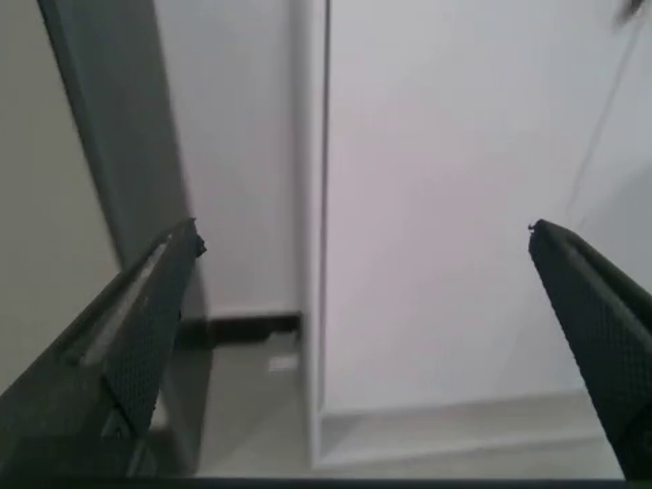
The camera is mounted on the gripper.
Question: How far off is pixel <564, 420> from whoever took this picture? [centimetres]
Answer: 71 cm

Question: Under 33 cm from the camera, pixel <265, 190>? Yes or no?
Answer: no

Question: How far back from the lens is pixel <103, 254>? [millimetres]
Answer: 414 mm

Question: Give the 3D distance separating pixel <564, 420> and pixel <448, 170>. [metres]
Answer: 0.55 m

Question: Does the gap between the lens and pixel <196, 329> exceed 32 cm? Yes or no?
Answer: yes

